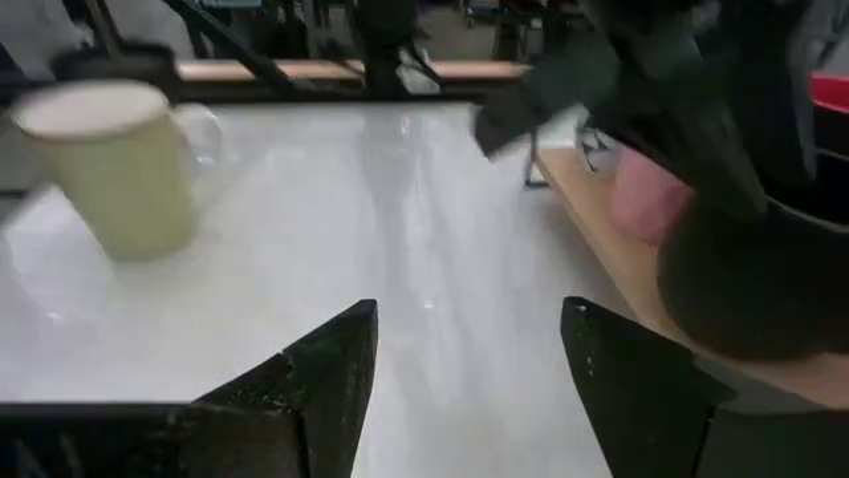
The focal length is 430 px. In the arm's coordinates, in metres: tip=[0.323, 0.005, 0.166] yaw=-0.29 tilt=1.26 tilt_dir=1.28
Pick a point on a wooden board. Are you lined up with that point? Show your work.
Wooden board: at (815, 377)
Spot straight below the gripper: below the picture
Gap right in the picture ≈ 0.217 m
Gap up in the picture ≈ 0.073 m
Picture right, in the arm's axes = (cos(yaw), sin(yaw)) = (cos(-0.29), sin(-0.29)) = (0.958, -0.286)
Picture up, in the arm's axes = (-sin(yaw), cos(yaw)) = (0.286, 0.958)
Move = gap right × picture right + gap up × picture up = 0.217 × (0.958, -0.286) + 0.073 × (0.286, 0.958) = (0.229, 0.008) m
New position = tip + move = (0.323, 0.005) + (0.229, 0.008) = (0.552, 0.013) m
Length of the move = √(0.229² + 0.008²) = 0.229 m
Lined up (within 0.02 m)? 0.229 ≥ 0.02, so no
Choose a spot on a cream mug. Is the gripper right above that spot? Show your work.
Cream mug: at (104, 134)
Spot straight below the gripper: below the picture
Gap right in the picture ≈ -0.231 m
Gap up in the picture ≈ 0.195 m
Picture right, in the arm's axes = (cos(yaw), sin(yaw)) = (cos(-0.29), sin(-0.29)) = (0.958, -0.286)
Picture up, in the arm's axes = (-sin(yaw), cos(yaw)) = (0.286, 0.958)
Move = gap right × picture right + gap up × picture up = -0.231 × (0.958, -0.286) + 0.195 × (0.286, 0.958) = (-0.166, 0.253) m
New position = tip + move = (0.323, 0.005) + (-0.166, 0.253) = (0.157, 0.258) m
Length of the move = √((-0.166)² + 0.253²) = 0.303 m
Lined up (within 0.02 m)? 0.303 ≥ 0.02, so no
